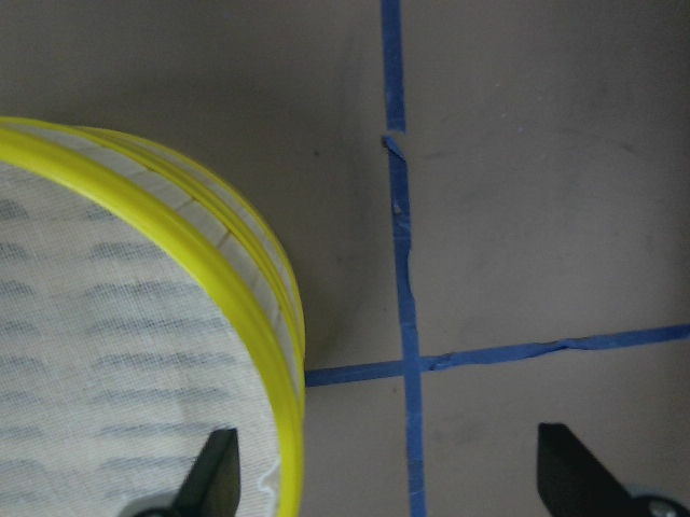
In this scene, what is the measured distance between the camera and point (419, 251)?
28.0 cm

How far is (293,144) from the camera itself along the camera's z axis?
262mm

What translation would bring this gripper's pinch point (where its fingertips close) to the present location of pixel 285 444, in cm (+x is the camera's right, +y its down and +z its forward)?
(-3.2, 0.4, 0.7)

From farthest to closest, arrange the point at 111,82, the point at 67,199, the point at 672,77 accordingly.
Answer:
1. the point at 672,77
2. the point at 111,82
3. the point at 67,199

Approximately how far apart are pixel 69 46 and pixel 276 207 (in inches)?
4.97

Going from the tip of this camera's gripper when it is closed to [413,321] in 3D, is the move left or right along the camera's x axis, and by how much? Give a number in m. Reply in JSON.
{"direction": "right", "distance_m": 0.026}

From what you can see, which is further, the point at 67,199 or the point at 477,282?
the point at 477,282

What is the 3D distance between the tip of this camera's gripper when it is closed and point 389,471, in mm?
165

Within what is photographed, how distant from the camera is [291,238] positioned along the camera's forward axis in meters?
0.27

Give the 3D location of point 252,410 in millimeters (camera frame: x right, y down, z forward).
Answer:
(-36, 58, 192)

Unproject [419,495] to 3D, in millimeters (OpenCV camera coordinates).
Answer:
(45, 149, 313)

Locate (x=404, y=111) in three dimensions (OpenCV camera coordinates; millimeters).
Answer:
(30, -77, 263)

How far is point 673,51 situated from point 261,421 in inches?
11.11

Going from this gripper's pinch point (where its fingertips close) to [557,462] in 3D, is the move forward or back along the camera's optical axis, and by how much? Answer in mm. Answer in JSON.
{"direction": "back", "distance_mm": 28}

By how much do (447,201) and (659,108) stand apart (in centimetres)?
12.7

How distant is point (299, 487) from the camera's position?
176mm

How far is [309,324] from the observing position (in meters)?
0.28

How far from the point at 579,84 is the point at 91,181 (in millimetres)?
244

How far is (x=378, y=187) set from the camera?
271 millimetres

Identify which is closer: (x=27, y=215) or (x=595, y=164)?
(x=27, y=215)

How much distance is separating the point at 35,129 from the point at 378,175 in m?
0.16

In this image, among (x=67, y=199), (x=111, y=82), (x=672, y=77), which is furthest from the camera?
(x=672, y=77)

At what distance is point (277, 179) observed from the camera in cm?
26.5

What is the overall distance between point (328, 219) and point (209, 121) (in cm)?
7.9

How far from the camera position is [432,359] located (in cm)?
29.4

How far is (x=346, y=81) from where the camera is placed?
0.26 meters

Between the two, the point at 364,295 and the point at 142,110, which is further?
the point at 364,295
